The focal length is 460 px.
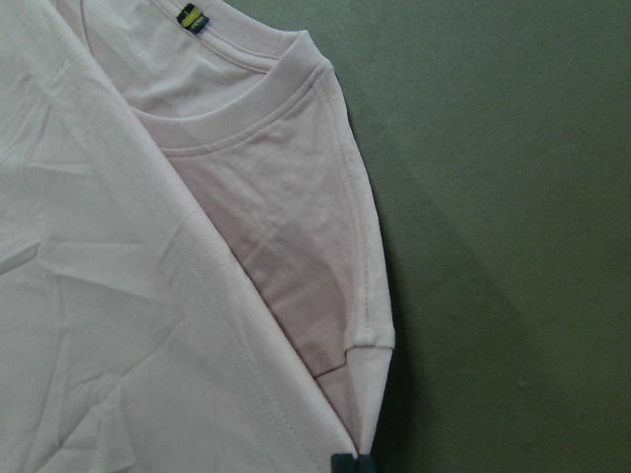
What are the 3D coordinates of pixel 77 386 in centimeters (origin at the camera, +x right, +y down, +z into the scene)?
(-11.9, 7.6, 22.7)

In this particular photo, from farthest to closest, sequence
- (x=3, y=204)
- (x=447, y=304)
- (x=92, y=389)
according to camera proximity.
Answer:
1. (x=3, y=204)
2. (x=92, y=389)
3. (x=447, y=304)

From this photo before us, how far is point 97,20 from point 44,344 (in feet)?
0.587

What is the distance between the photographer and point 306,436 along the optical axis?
16.1cm

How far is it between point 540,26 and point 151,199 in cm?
19.0

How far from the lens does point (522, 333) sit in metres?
0.182

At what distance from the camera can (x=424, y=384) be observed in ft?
0.617

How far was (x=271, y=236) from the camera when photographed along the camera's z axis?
212mm

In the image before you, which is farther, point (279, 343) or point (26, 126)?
point (26, 126)

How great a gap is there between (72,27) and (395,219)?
215 mm

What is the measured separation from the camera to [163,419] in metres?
0.209

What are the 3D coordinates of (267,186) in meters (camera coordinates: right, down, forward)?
(-0.023, -0.023, 0.215)

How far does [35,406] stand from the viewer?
0.231m

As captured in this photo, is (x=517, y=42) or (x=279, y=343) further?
(x=517, y=42)

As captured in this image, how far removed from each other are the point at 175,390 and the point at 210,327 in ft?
0.129

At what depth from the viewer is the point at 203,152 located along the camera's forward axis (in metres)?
0.227

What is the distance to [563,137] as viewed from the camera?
187 millimetres

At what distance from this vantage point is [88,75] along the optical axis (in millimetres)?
244

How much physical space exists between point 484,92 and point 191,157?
0.141 meters

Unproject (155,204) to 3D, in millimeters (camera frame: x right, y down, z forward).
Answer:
(-76, -14, 214)

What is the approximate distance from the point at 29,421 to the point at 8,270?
0.263ft

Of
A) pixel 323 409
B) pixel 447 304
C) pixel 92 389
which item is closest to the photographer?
pixel 323 409

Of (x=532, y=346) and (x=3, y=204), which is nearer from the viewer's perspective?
(x=532, y=346)
